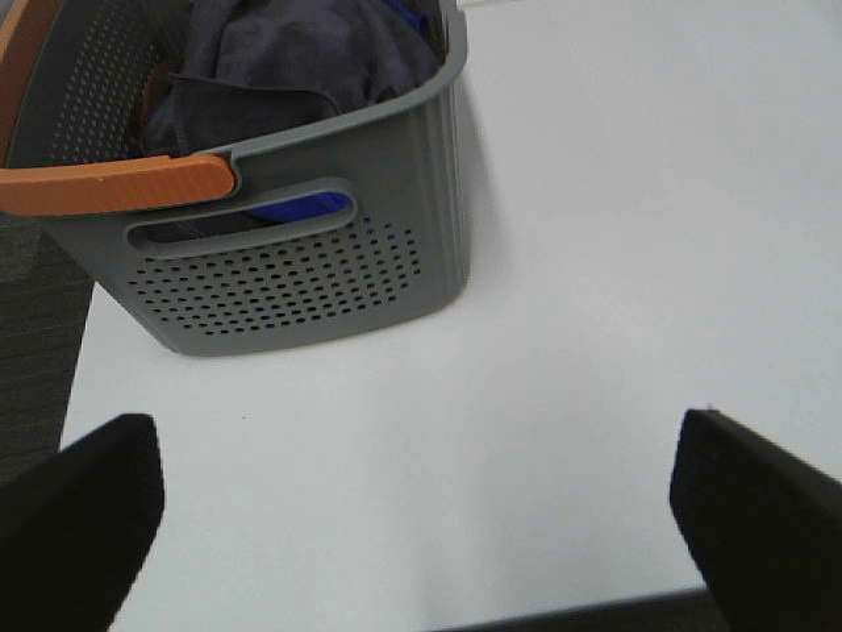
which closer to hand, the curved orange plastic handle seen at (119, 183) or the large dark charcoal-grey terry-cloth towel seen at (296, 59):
curved orange plastic handle
